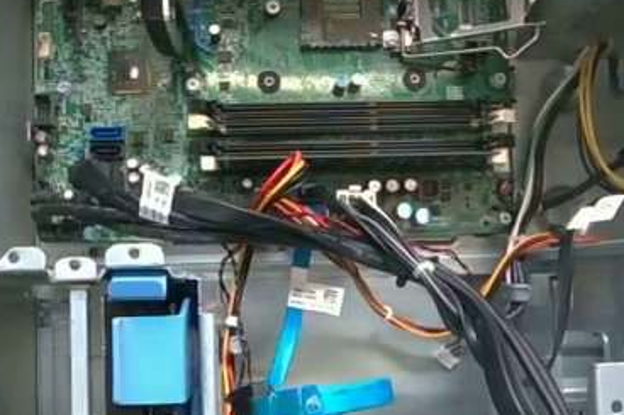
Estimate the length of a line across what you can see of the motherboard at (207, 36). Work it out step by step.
Physical size ≈ 23.8 cm
Opposite edges: (35, 34), (510, 41)
Size in pixels = √((510 − 35)² + (41 − 34)²) = 475 px
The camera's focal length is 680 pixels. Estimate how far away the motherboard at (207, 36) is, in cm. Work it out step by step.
Depth = focal length × physical size ÷ size in pixels = 680 × 23.8 ÷ 475 = 34.1 cm
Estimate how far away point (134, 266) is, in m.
0.200
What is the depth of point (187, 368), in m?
0.202
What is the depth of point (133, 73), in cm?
34.2
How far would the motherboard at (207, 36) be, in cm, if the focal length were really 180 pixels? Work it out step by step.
Depth = focal length × physical size ÷ size in pixels = 180 × 23.8 ÷ 475 = 9.0 cm
